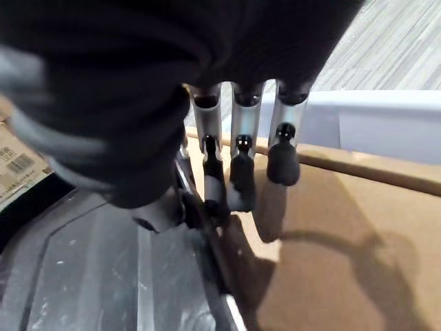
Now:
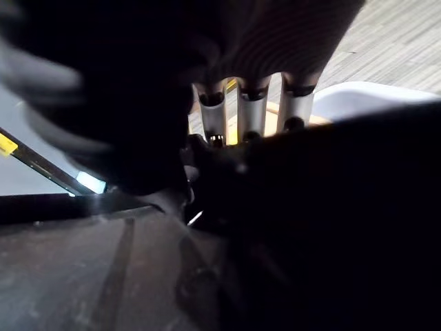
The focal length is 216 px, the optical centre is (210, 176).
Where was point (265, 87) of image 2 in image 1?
on the gripper
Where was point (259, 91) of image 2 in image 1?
on the gripper
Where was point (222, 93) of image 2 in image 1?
on the gripper
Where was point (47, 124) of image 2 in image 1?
on the gripper
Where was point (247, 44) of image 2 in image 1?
on the gripper
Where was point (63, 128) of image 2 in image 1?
on the gripper
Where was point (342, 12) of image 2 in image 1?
on the gripper
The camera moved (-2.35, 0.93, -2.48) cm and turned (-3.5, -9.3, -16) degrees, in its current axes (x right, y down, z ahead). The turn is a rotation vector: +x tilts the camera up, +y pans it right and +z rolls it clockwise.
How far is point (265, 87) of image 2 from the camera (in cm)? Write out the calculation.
Match in image 1: it moves with the camera, so can't triangulate
Estimated depth ≈ 10.1 cm
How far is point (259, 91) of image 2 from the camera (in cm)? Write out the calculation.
Match in image 1: it moves with the camera, so can't triangulate
Estimated depth ≈ 10.3 cm
